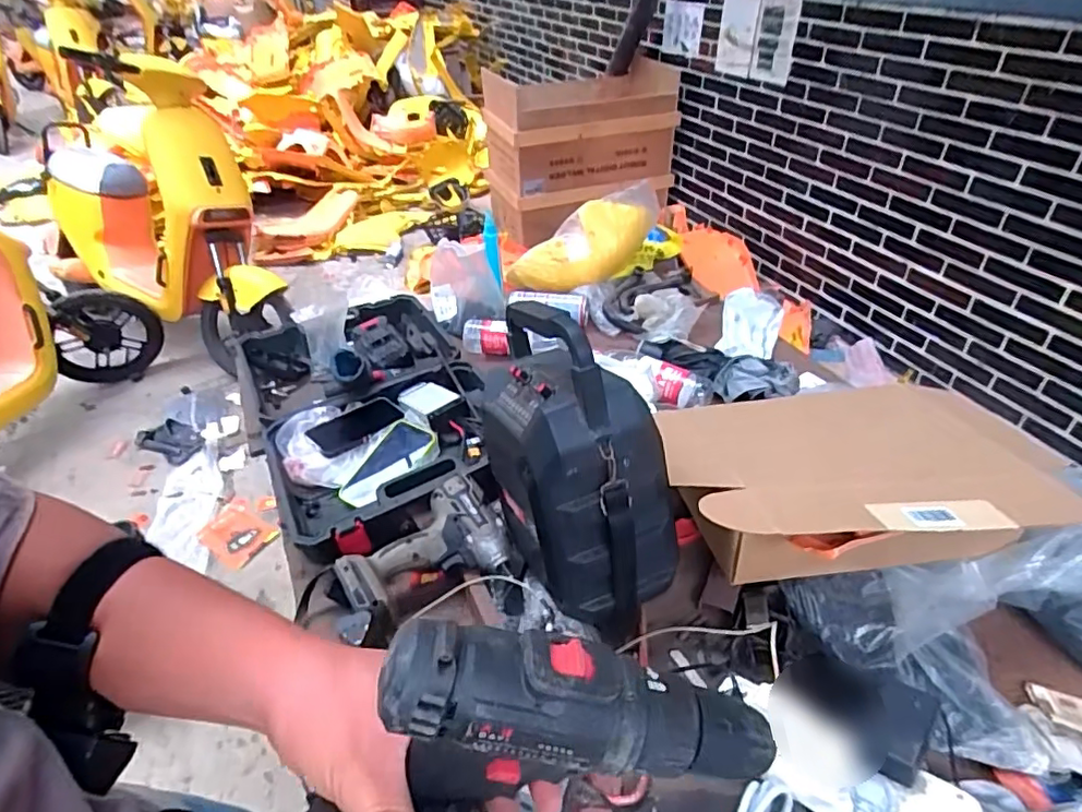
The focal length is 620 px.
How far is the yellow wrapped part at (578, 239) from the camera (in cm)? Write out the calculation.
Endpoints: (515, 290), (649, 181)
True size ≈ 38.1 cm
Size in pixels = √((649 − 515)² + (290 − 181)²) = 173 px
Distance from the camera = focal length × true size / size in pixels = 620 × 38.1 / 173 = 136.5 cm
